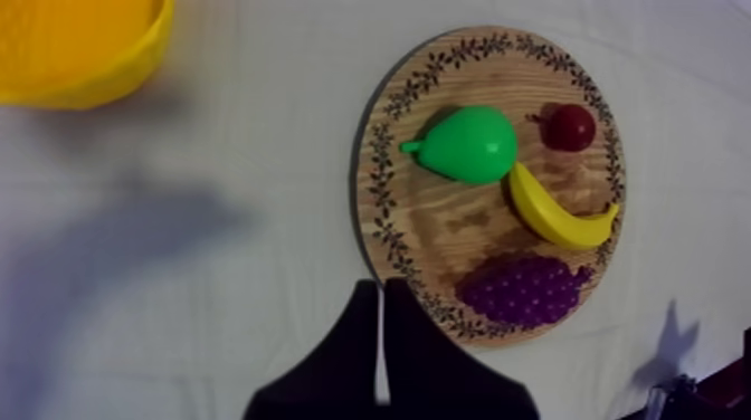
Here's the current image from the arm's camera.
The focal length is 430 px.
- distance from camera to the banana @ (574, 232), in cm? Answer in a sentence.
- Seen from the camera, the banana @ (574, 232) lies at a depth of 40.8 cm.
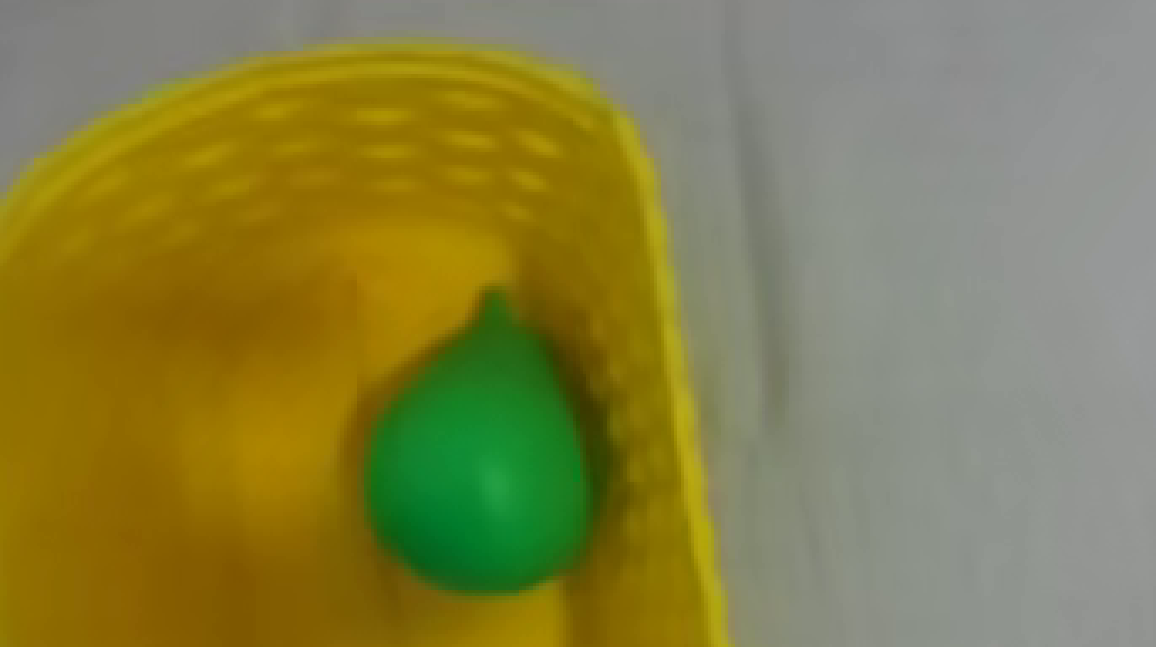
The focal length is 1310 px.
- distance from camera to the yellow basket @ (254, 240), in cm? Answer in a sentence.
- Seen from the camera, the yellow basket @ (254, 240) lies at a depth of 40.5 cm.
